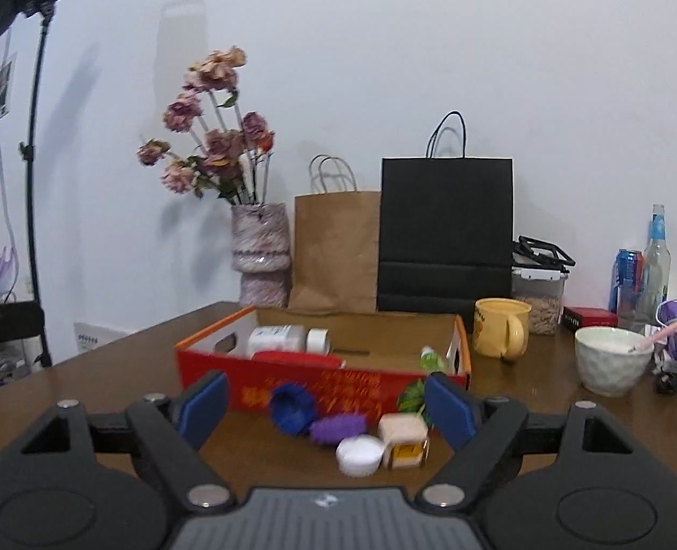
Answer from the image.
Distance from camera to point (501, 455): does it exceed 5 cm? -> Yes.
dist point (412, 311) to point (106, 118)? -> Approx. 114.4 cm.
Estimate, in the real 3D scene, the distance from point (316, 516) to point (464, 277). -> Approx. 69.9 cm.
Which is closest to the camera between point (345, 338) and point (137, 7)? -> Point (345, 338).
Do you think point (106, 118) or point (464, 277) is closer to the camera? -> Point (464, 277).
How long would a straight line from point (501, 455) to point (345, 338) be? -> Approx. 55.7 cm.
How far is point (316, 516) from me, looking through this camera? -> Approx. 5.0 cm.
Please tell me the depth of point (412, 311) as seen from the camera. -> Approx. 75.2 cm.
